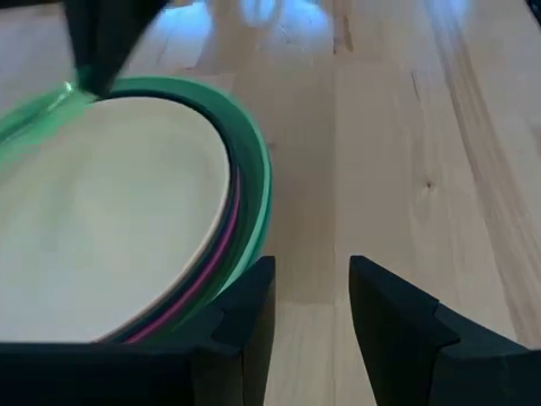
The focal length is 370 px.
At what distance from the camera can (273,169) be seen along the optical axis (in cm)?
28.6

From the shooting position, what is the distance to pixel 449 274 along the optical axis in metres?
0.217

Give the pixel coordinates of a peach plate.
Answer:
(82, 215)

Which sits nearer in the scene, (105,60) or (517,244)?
(105,60)

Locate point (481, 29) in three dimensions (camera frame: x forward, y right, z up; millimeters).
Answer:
(351, 207, 169)

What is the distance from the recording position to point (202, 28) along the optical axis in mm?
428

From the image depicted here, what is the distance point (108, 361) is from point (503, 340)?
60 mm

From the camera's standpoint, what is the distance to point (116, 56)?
17.7cm

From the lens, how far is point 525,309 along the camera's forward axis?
0.651 feet

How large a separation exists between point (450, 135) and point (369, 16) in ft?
0.629

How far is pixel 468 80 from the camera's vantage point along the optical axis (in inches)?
12.29

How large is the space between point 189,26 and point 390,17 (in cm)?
23.0

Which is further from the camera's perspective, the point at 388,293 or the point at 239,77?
the point at 239,77

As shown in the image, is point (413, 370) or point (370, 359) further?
point (370, 359)

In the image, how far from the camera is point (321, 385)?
193 millimetres

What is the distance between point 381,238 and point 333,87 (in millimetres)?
161

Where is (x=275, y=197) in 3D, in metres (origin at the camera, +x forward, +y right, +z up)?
(0.269, 0.004, 0.004)

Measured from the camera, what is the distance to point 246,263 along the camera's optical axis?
0.613ft
